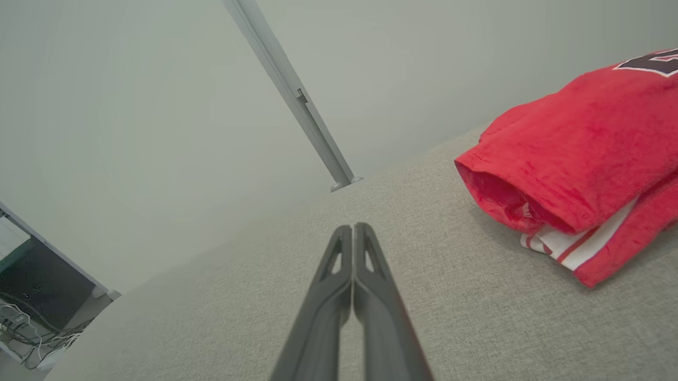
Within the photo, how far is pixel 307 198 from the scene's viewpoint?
88.6 cm

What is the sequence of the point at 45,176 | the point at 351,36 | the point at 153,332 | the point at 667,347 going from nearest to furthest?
the point at 667,347 < the point at 153,332 < the point at 351,36 < the point at 45,176

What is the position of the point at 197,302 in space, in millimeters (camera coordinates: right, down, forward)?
(-197, 155, 414)

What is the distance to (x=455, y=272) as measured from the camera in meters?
0.244

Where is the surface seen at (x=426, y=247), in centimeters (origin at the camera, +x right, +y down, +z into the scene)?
(8.2, 5.4, 28.4)

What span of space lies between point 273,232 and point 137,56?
1.929 ft

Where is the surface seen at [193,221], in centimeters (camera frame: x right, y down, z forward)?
(-46.2, 9.6, 95.5)

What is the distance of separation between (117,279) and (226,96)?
0.851 m

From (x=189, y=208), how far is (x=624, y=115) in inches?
38.94

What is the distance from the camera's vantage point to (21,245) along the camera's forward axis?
1654 mm

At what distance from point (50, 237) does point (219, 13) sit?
3.183 feet

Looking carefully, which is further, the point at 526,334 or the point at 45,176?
the point at 45,176

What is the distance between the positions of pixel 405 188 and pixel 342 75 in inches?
16.29

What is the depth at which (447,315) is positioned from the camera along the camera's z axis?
21.8 cm

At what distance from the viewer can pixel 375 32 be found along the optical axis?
0.657m

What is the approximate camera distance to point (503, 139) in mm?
246

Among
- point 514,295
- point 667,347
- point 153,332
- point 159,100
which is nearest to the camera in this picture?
point 667,347

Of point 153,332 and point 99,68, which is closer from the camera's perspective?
point 153,332

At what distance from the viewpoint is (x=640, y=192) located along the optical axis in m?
0.179

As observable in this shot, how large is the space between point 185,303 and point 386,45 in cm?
62.6

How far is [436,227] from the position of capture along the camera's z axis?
11.77 inches

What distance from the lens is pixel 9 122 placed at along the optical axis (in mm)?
818

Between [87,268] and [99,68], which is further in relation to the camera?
[87,268]
